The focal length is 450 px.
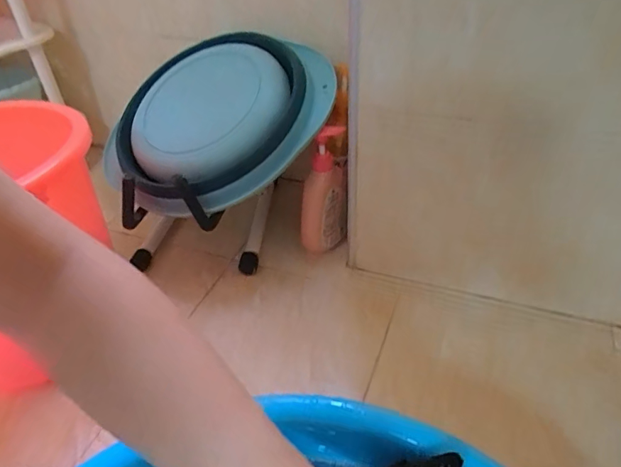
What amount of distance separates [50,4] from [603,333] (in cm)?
119.8

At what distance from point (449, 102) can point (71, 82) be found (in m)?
0.922

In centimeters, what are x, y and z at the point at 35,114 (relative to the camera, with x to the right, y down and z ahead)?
(-35.9, -15.4, 58.5)

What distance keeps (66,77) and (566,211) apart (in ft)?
3.559

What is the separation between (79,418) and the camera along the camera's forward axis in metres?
0.599

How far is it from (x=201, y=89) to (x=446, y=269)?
506 millimetres

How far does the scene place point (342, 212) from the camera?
79.4 cm

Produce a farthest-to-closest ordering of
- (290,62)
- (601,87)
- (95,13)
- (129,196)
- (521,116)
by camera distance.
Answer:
(95,13) → (290,62) → (129,196) → (521,116) → (601,87)

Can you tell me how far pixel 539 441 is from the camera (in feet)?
1.791

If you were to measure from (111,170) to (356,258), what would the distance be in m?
0.439

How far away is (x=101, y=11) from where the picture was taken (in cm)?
93.9

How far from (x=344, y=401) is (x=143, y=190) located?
470 millimetres

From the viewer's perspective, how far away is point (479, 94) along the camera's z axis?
520 mm

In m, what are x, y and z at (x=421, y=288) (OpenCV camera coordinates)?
(0.181, 0.091, 0.737)

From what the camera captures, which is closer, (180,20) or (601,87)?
(601,87)

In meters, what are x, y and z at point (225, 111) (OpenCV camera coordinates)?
(-0.141, -0.200, 0.744)

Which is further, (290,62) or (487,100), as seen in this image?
(290,62)

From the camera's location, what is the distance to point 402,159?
64.7 cm

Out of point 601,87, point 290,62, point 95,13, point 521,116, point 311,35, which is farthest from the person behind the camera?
point 95,13

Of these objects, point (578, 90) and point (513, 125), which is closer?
point (578, 90)

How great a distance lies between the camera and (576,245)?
664 millimetres

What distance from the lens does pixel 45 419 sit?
0.589 m

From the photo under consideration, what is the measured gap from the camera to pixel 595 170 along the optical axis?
60.0cm
